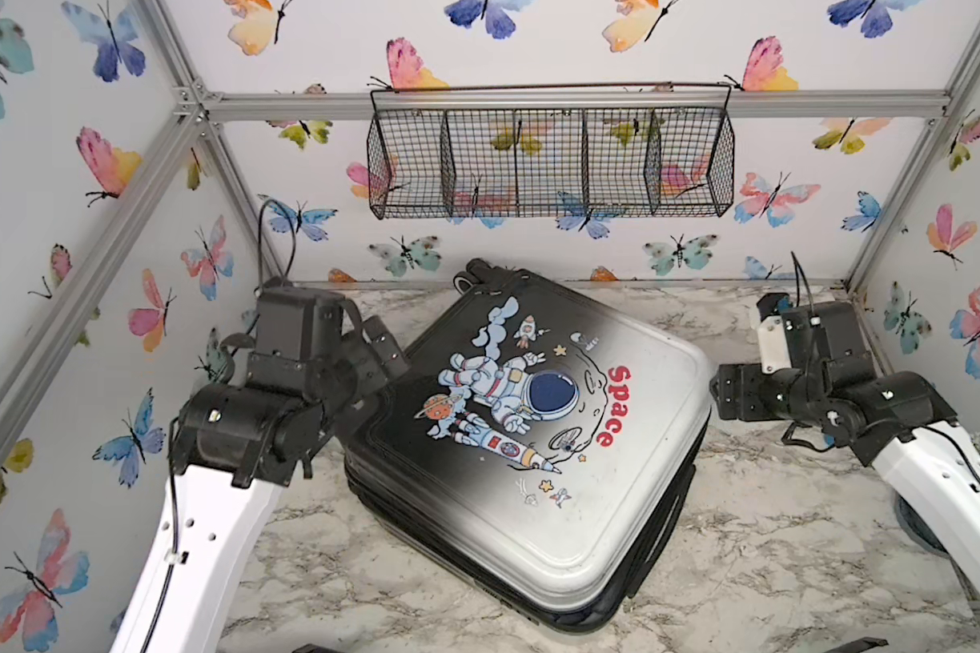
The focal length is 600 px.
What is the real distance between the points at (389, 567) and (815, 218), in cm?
97.1
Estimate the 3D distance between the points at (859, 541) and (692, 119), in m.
0.691
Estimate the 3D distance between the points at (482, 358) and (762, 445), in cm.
50.4
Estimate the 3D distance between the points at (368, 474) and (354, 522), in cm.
19.9
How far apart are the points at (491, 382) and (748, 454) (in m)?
0.465
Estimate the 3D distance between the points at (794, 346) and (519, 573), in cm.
38.6
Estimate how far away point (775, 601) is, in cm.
84.6
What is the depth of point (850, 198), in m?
1.117
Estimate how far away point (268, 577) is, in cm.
86.6
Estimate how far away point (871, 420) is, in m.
0.514
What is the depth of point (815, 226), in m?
1.159
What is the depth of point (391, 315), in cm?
119.3
